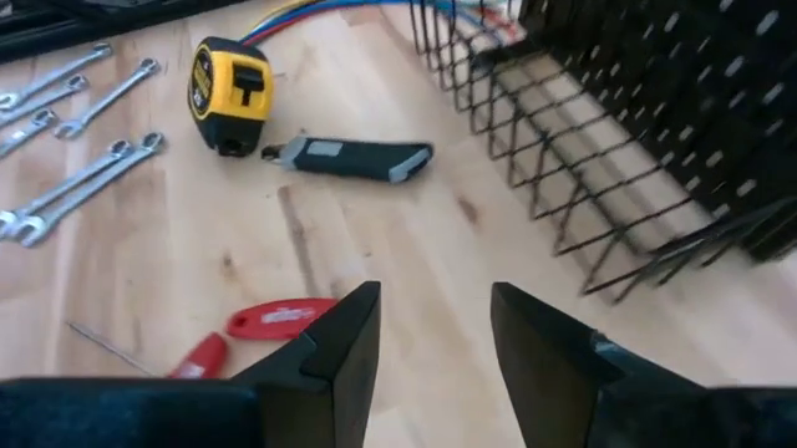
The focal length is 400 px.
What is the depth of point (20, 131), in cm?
39.9
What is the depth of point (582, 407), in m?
0.06
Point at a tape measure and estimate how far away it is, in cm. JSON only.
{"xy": [234, 76], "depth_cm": 31.6}
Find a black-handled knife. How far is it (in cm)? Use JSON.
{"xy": [355, 157], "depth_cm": 32.9}
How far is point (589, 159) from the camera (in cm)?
33.4
